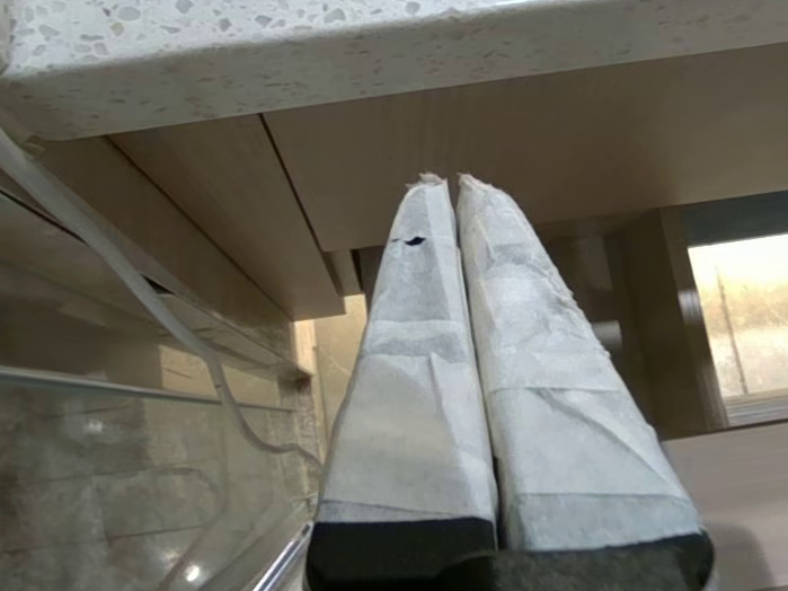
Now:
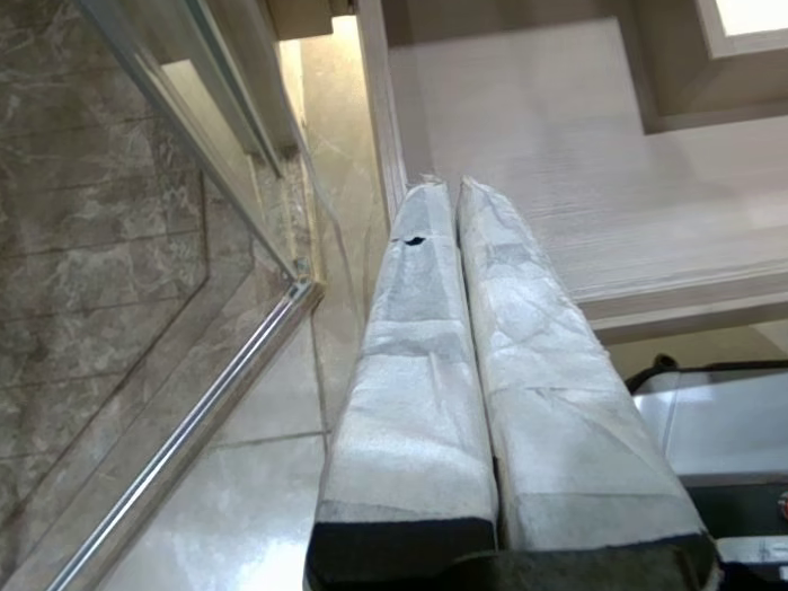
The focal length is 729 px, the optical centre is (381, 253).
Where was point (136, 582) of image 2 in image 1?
out of view
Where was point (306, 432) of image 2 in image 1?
out of view
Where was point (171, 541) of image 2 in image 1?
out of view
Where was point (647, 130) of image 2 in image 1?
hidden
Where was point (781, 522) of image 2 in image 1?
out of view
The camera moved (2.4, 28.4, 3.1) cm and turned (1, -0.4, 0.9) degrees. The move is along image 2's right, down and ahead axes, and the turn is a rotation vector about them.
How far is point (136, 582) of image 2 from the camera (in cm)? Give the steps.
Same point in image 1: out of view, so can't triangulate
Estimated depth ≈ 76.9 cm
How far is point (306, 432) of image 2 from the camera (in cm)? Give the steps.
Same point in image 1: out of view, so can't triangulate
Estimated depth ≈ 80.8 cm
